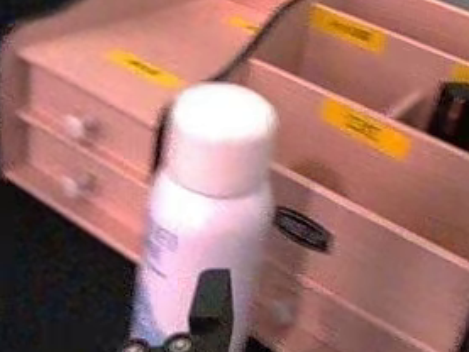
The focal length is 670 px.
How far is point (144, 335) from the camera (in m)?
0.25
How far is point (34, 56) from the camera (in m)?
0.36
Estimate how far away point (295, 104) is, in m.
0.35
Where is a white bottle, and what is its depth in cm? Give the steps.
Pixel: (210, 205)
Opposite edges: (148, 241), (257, 264)
Size in the image = √((257 - 148)² + (264 - 241)²) = 111 px
Real size ≈ 3.9 cm
Distance = focal length · real size / size in the image = 670 · 3.9 / 111 = 23.5 cm
